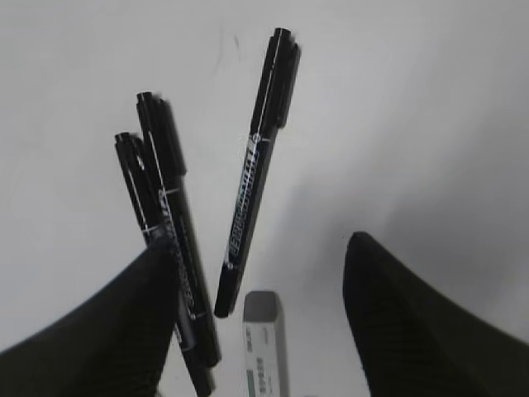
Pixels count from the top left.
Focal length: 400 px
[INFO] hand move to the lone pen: left: 0.00 metres; up: 0.00 metres; forward: 0.07 metres
